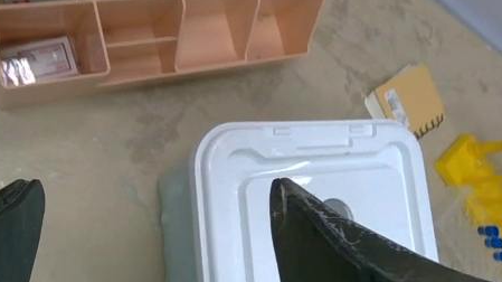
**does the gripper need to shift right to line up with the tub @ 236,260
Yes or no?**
Yes.

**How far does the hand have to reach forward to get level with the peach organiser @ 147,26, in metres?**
0.296 metres.

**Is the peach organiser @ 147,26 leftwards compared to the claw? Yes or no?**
Yes.

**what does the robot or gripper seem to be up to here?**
probably reaching for the lidded container

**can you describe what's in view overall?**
a storage container with a white lid sits on a beige surface, with two dark gripper fingers reaching in from the bottom and left. a peach divided tray with a labelled item in one section is along the top. on the right there's a small tan spiral notebook and a yellow object with some blue bits near it.

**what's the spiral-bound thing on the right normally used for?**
it looks like a small notebook, which is for writing notes in.

